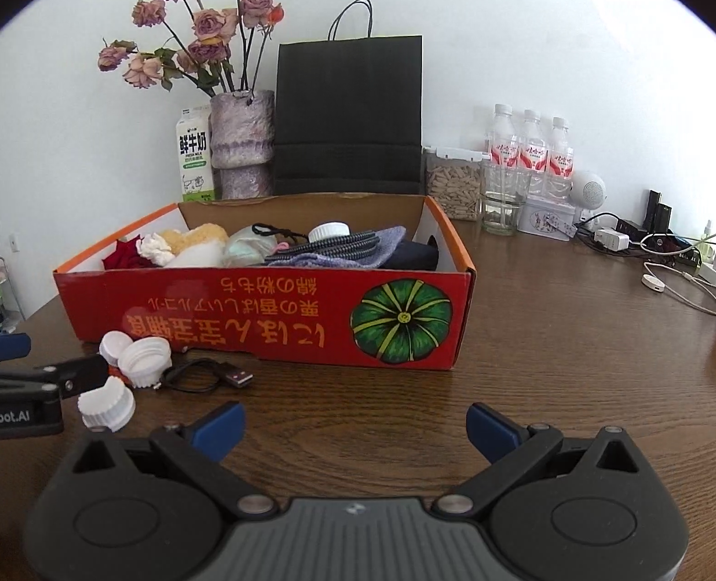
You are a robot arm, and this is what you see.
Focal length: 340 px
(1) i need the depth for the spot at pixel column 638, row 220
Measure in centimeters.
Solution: Its depth is about 58.6 cm.
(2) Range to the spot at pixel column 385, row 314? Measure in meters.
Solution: It's roughly 0.194 m from the lens.
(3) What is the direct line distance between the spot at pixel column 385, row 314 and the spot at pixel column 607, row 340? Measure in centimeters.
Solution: Roughly 21.7 cm in a straight line.
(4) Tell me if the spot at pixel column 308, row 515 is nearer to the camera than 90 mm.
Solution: Yes.
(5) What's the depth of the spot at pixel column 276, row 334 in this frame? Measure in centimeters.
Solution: The spot at pixel column 276, row 334 sits about 20.8 cm away.
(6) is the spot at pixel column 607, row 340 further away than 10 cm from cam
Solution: Yes.
